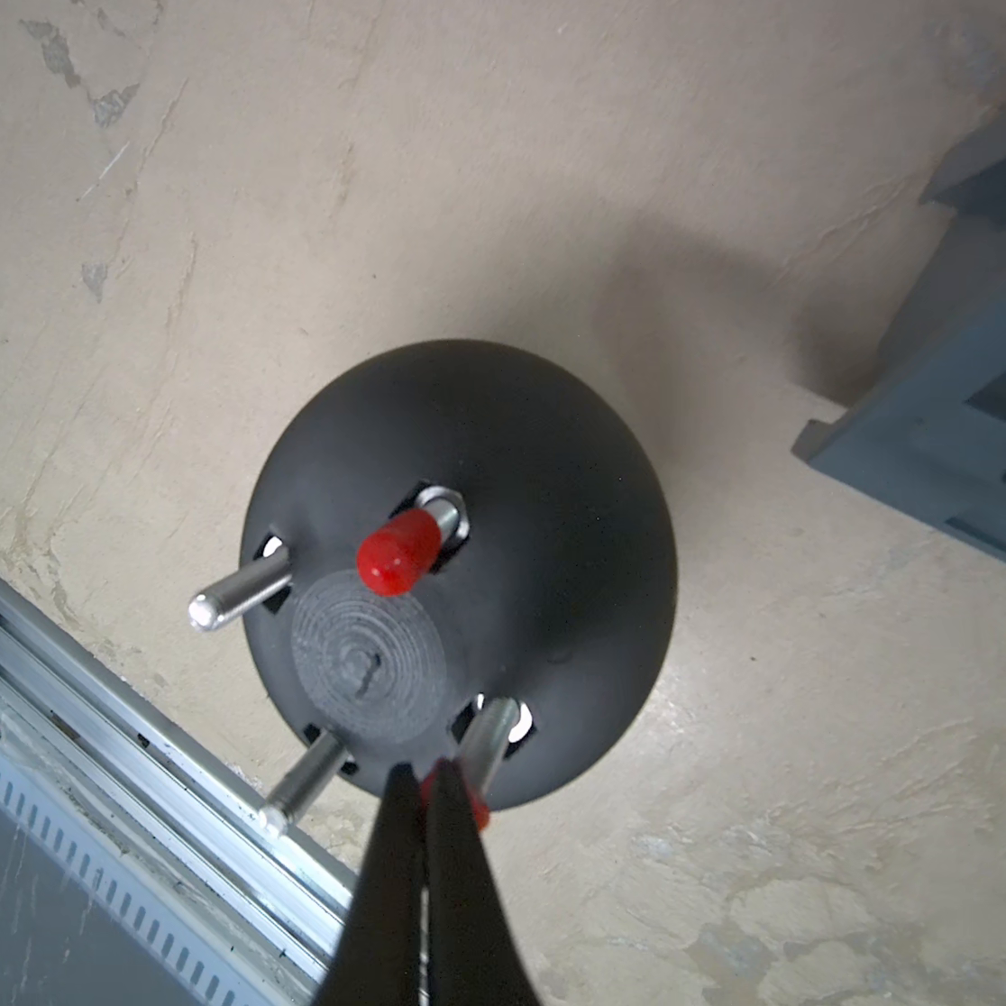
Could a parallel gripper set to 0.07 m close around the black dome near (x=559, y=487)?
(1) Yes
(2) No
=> 2
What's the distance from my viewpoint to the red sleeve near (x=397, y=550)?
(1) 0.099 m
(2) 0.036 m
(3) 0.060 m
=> 1
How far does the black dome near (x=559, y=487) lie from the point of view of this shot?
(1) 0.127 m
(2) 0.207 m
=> 1
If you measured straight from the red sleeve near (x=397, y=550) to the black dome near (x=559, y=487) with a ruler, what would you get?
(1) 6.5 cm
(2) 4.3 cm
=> 2
